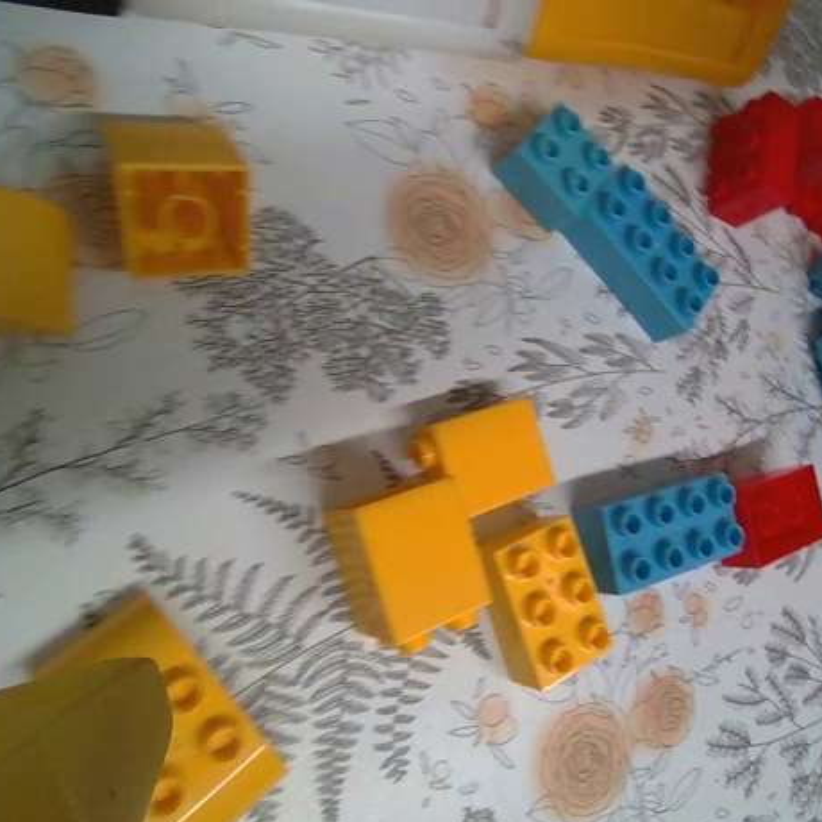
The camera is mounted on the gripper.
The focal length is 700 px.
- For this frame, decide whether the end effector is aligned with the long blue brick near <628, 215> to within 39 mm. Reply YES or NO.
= NO
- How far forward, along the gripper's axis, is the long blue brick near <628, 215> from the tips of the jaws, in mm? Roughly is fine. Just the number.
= 197
